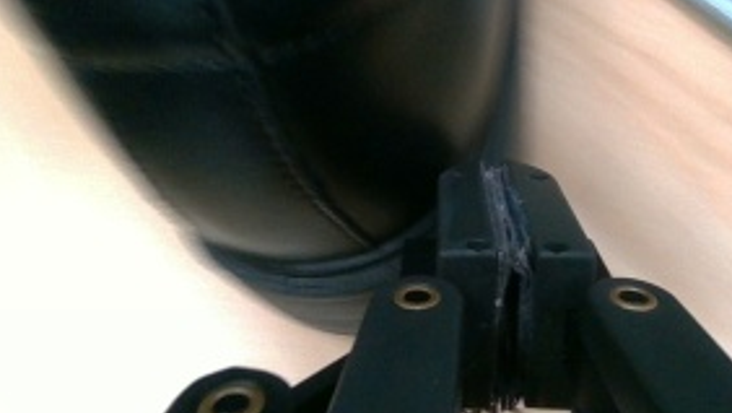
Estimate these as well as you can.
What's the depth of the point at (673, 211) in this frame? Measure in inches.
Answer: 5.9 in
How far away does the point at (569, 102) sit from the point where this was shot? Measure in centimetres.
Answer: 16.6 cm
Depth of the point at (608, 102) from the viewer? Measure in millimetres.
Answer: 165 mm
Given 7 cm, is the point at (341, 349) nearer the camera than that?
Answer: no
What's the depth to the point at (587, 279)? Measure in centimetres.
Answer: 7.8 cm
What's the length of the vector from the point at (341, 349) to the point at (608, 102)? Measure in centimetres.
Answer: 10.8 cm
